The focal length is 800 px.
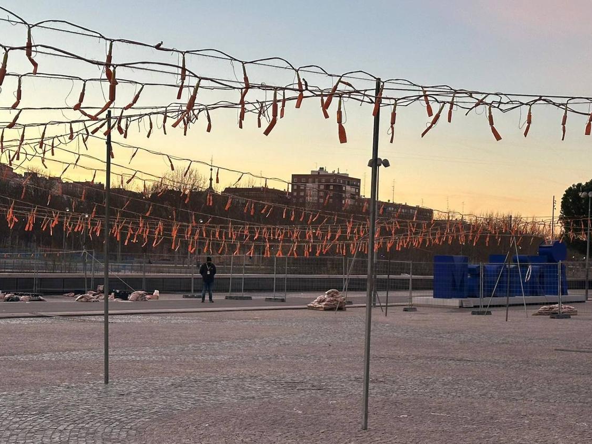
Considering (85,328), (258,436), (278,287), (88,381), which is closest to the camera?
(258,436)

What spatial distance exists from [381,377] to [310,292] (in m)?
30.9

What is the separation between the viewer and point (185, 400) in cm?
937

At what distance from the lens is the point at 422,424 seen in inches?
327

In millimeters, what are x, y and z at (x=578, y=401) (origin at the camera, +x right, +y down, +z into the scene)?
(3527, 2241, 9987)

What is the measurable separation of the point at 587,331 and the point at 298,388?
13.0 metres

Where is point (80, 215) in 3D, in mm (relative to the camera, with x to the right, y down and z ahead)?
(-12226, -345, 45193)

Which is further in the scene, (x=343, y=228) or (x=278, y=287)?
(x=343, y=228)

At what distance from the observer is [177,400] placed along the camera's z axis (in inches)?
368

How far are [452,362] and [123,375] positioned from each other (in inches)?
224

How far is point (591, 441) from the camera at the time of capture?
7.72m

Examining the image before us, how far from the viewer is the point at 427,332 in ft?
64.9

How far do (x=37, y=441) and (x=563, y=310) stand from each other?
2355cm

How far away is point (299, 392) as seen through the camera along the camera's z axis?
1009 centimetres

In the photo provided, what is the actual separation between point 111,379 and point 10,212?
1238 centimetres

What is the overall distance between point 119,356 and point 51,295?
21401 millimetres

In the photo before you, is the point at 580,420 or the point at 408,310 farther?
the point at 408,310

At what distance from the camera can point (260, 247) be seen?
62.4m

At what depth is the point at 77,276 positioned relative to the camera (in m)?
35.6

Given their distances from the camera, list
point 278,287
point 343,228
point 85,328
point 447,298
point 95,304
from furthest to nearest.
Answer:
1. point 343,228
2. point 278,287
3. point 447,298
4. point 95,304
5. point 85,328

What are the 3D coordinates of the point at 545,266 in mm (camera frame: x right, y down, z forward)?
(10962, 1942, 35175)

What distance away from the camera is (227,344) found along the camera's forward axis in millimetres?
15662

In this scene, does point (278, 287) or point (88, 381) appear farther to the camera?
point (278, 287)
